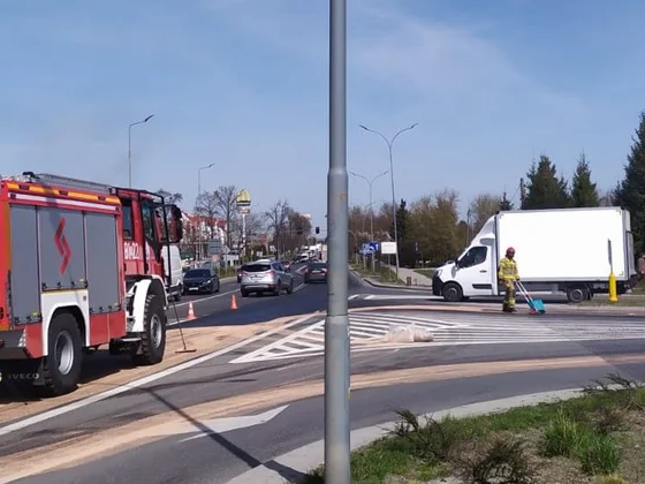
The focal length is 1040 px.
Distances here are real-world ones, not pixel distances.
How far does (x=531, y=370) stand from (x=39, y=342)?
7.19m

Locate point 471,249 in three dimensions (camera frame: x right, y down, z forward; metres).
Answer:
(5.15, 0.28, 36.63)

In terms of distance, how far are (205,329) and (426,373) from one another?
11091 millimetres

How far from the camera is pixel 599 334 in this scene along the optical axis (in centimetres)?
2163

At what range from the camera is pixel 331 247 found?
732 centimetres

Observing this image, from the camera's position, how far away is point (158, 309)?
1769cm

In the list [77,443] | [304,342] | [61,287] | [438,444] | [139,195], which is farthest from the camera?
[304,342]

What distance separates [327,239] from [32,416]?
6213mm

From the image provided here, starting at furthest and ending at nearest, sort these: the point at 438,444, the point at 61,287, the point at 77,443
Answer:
1. the point at 61,287
2. the point at 77,443
3. the point at 438,444

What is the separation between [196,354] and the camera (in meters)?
19.3

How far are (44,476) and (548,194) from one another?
73488 millimetres

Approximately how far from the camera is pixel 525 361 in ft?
55.4

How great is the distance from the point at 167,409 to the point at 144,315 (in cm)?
462

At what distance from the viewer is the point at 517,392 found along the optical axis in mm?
13097

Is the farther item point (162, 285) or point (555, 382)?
point (162, 285)

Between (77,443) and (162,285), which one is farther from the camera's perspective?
(162,285)

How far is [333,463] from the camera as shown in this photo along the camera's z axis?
23.8 ft

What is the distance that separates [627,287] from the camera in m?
36.5

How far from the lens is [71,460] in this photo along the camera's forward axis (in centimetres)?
938

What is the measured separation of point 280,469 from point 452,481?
143 cm

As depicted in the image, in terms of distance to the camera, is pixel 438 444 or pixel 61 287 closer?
pixel 438 444

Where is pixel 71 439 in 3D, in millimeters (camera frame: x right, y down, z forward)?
(-2578, 2032, 10478)

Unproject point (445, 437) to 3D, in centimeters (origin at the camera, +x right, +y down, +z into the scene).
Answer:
(101, 162, 865)
